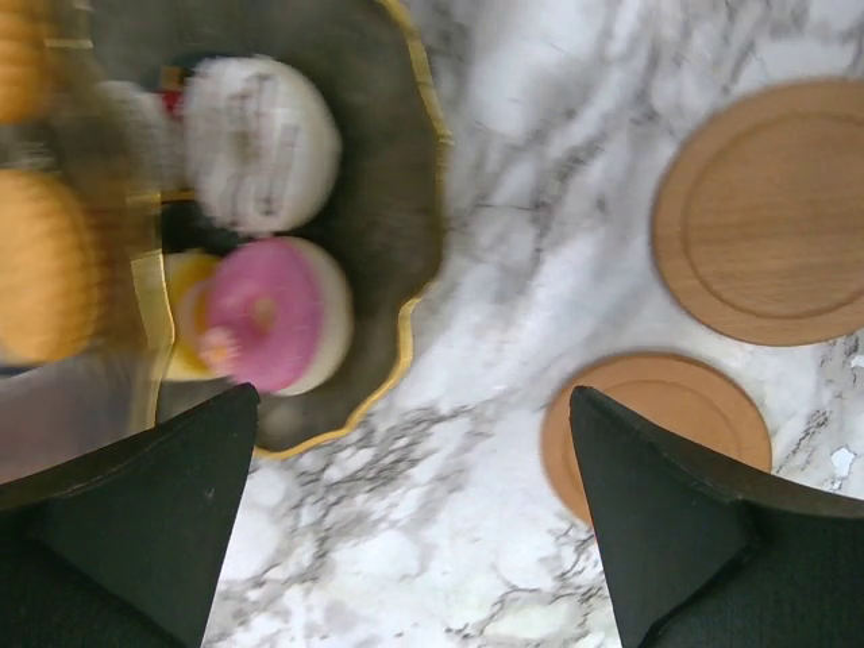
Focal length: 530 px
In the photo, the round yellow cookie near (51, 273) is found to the left of the gripper.
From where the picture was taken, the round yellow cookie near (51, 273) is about 14 centimeters away.
